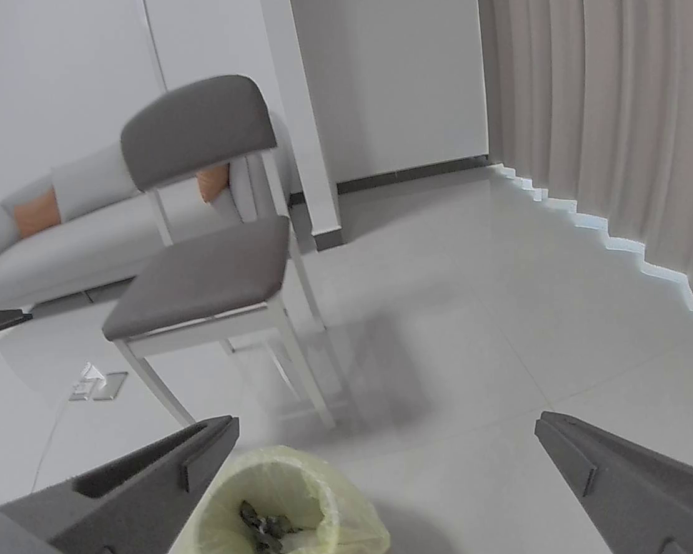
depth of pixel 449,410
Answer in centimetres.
roughly 73.1 cm
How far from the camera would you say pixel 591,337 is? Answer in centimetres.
roughly 76.4 cm
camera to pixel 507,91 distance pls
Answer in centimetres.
roughly 156.9 cm
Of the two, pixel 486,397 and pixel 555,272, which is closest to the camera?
pixel 486,397
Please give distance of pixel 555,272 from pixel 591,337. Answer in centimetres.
roughly 33.3 cm
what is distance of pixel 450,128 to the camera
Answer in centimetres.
roughly 194.0 cm
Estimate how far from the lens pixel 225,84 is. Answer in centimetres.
roughly 66.8 cm
